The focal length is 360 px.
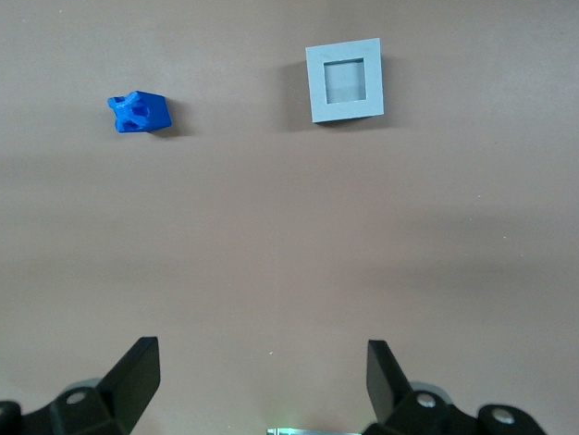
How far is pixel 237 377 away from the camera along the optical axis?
643mm

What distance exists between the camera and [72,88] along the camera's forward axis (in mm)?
542

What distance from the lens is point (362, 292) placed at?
58.6 cm

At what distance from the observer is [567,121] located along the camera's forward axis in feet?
1.643

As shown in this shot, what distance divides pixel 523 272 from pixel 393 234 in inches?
8.45

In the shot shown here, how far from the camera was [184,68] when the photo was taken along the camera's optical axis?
523 millimetres

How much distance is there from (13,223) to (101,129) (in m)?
0.235

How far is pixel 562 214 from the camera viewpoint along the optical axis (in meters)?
0.531

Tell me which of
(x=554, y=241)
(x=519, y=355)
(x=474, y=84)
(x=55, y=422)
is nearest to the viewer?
(x=55, y=422)

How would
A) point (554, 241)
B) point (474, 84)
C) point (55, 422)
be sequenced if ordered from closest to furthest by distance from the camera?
1. point (55, 422)
2. point (474, 84)
3. point (554, 241)

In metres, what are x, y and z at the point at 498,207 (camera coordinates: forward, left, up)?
(0.537, -0.318, 0.015)

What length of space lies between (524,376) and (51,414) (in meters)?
0.721

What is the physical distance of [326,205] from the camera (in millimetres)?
557

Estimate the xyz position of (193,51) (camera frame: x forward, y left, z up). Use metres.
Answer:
(0.516, 0.139, 0.242)

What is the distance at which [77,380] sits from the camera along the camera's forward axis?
67.1 cm

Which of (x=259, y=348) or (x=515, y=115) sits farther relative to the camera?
(x=259, y=348)

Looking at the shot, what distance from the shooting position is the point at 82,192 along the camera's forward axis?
580 millimetres

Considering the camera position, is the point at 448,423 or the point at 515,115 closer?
the point at 448,423

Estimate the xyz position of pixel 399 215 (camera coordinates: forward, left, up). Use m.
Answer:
(0.552, -0.170, 0.003)

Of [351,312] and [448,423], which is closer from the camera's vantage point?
[448,423]

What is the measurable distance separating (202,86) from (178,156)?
11.3 cm

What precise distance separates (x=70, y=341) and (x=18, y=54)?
487 millimetres

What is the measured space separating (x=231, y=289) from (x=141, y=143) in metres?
0.275
